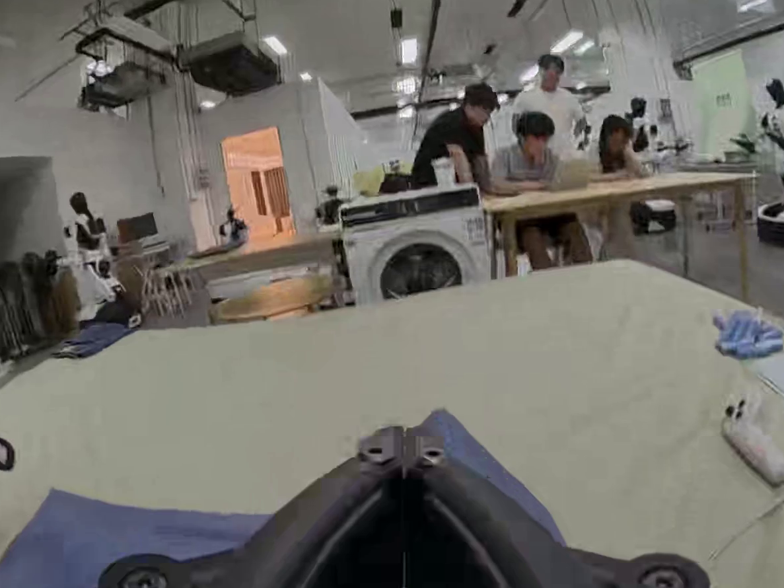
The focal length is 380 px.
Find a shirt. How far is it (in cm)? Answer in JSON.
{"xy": [448, 131], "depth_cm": 215.8}
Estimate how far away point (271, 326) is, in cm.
103.9
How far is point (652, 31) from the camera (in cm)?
485.7
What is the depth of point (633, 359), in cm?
51.7
